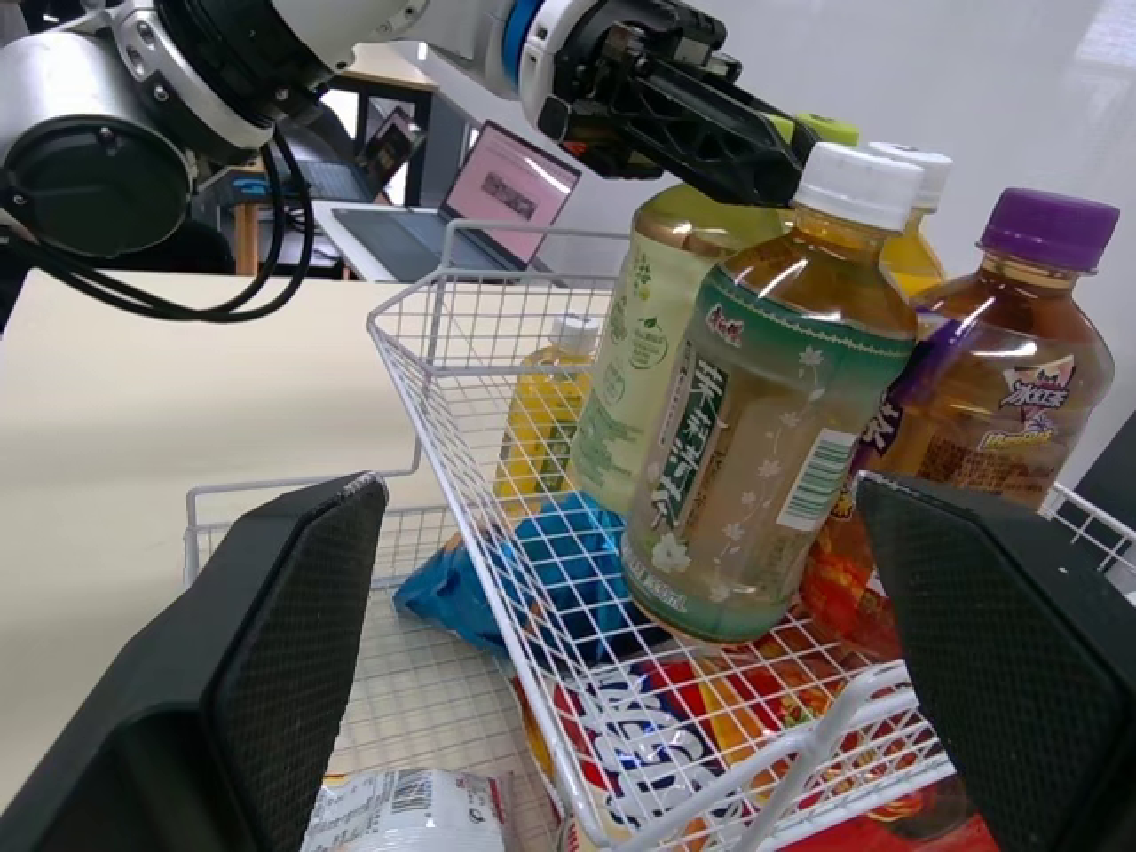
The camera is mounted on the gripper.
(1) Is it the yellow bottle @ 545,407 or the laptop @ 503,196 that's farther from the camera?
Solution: The laptop.
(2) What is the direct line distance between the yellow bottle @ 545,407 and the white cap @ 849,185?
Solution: 26.6 cm.
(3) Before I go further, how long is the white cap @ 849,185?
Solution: 2.9 cm.
